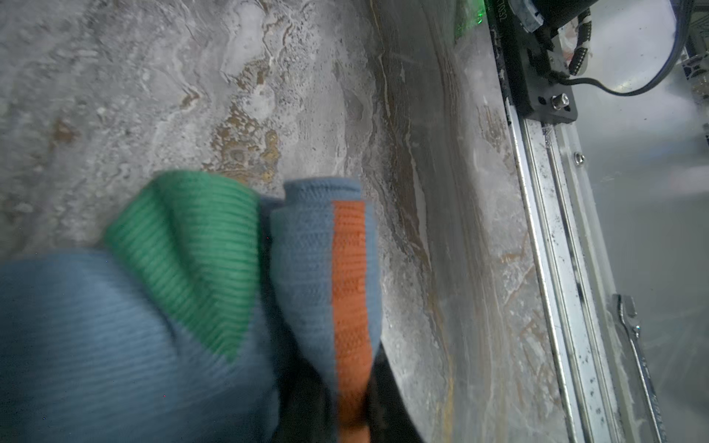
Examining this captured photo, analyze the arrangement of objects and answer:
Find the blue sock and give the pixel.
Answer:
[303, 260]

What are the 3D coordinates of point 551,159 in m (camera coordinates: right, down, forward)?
(0.159, -0.036, 0.195)

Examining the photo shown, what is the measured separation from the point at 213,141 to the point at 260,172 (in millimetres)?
20

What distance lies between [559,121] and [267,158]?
0.227 metres

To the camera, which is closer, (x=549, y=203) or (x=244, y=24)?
(x=244, y=24)

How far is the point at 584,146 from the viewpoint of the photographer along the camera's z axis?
0.718 ft

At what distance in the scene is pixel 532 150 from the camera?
18.7 centimetres

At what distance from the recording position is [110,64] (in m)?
0.085

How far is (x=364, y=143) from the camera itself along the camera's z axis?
12.5cm

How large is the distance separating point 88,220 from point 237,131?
5.3 centimetres

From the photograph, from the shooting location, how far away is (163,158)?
0.087 meters

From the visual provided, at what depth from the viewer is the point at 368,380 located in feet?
0.212

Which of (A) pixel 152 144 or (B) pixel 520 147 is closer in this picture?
(A) pixel 152 144

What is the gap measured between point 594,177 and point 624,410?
0.541 feet

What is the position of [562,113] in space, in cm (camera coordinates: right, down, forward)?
(16.7, -6.9, 19.3)

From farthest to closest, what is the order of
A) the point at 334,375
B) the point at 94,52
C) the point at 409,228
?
the point at 409,228, the point at 94,52, the point at 334,375

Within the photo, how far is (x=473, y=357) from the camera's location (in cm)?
13.2

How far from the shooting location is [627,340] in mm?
185
